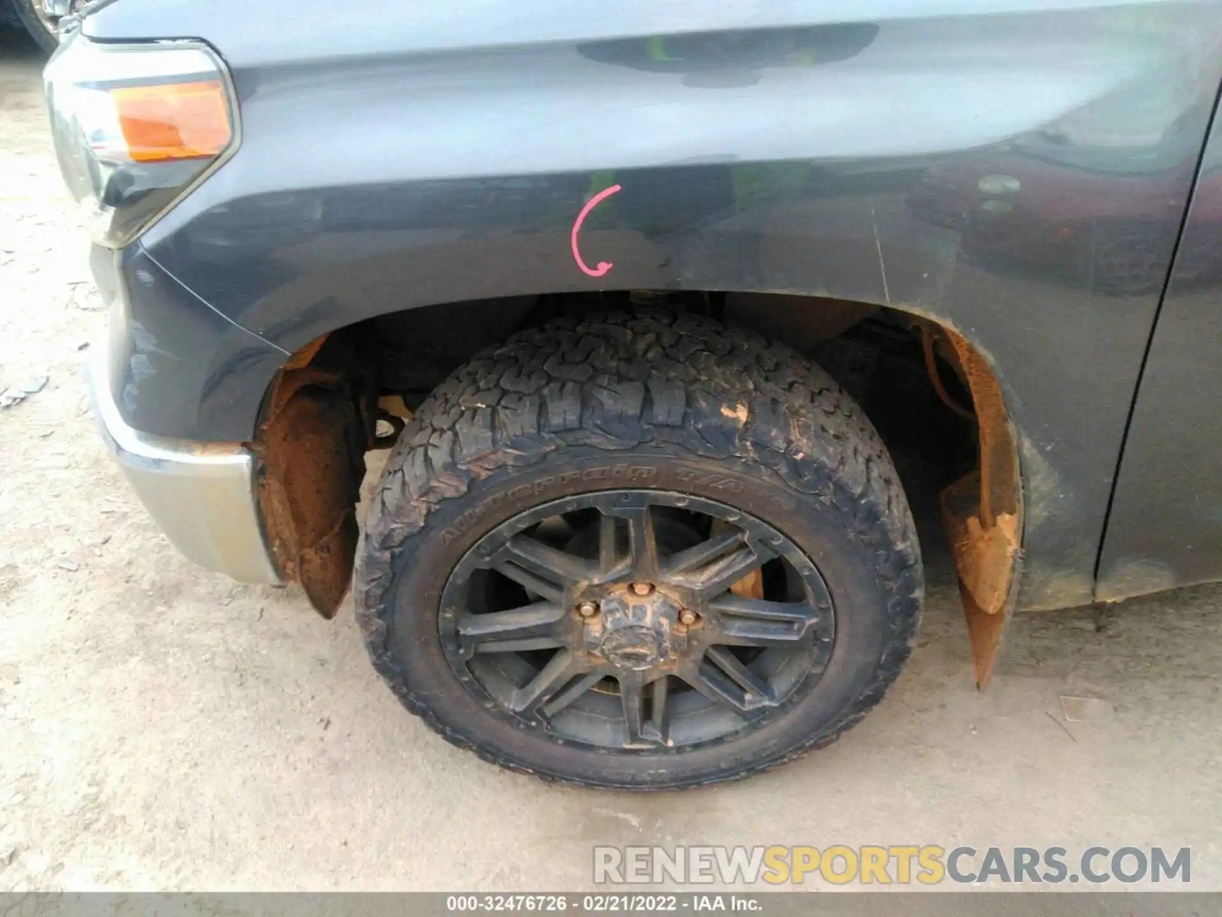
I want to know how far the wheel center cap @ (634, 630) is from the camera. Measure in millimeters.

1852 millimeters

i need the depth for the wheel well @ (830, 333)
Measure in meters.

1.880 meters

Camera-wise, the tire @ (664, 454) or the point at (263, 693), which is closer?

the tire @ (664, 454)

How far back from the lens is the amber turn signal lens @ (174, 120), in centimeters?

149.4 centimeters

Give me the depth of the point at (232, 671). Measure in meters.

2.312 meters

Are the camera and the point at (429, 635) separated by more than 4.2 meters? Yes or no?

no

